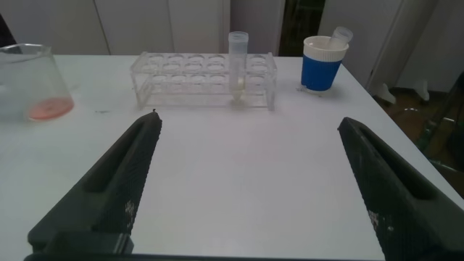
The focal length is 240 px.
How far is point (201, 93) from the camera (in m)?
0.430
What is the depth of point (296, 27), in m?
2.822
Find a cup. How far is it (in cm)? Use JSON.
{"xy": [322, 54], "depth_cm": 40.2}
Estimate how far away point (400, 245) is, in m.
0.075
